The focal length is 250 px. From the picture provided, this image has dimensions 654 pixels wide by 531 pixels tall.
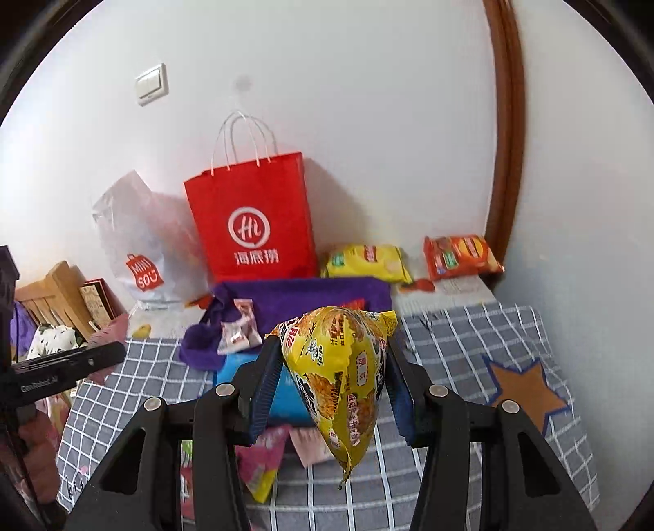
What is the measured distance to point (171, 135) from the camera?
40.8 cm

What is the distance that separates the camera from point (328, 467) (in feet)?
0.773

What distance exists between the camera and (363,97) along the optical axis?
404 millimetres

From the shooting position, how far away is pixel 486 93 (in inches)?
14.64

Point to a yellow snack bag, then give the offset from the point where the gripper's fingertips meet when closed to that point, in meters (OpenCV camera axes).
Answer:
[339, 375], offset (0.001, -0.005, -0.053)

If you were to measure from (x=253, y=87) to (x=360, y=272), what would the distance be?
44.5cm

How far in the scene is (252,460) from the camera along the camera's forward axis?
7.87 inches

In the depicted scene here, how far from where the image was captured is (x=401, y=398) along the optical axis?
0.260 feet

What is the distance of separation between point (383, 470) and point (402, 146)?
22.23 inches

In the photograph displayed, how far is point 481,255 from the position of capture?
20.52 inches

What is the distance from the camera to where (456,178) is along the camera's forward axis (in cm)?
50.6

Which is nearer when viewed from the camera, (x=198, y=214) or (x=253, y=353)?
(x=253, y=353)

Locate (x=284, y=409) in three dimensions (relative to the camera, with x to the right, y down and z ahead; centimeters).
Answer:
(-5.5, 15.1, 25.5)

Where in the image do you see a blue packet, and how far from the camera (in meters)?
(286, 392), 0.271 meters

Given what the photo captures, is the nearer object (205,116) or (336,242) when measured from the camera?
(205,116)

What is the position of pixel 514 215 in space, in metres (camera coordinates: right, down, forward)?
(0.452, -0.153, 0.491)

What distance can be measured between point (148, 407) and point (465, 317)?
1.540 ft

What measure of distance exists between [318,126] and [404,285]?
0.376m

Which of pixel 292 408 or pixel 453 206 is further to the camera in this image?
pixel 453 206
